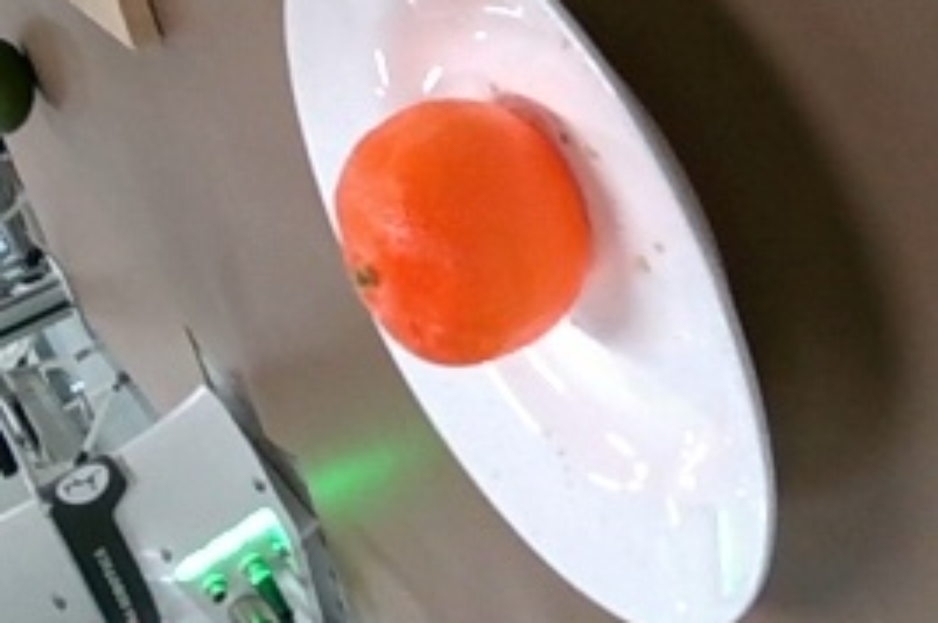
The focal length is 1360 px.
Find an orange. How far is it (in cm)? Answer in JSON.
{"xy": [467, 229], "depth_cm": 34.4}
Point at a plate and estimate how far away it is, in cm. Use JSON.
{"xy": [649, 449], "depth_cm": 37.9}
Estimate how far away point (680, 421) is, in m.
0.36
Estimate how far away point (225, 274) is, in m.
0.80
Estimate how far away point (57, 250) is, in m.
1.48
